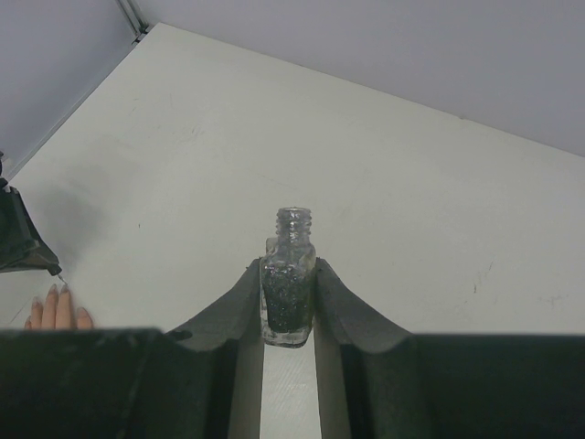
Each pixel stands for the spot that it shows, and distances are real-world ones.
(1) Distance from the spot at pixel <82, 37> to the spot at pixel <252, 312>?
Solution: about 890 mm
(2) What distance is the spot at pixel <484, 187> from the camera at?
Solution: about 575 mm
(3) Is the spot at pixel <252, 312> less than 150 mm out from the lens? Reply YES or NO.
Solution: YES
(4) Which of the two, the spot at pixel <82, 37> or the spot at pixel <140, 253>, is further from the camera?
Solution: the spot at pixel <82, 37>
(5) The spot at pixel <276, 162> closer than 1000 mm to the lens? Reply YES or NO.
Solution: YES
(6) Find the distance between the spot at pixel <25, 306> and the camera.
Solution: about 550 mm
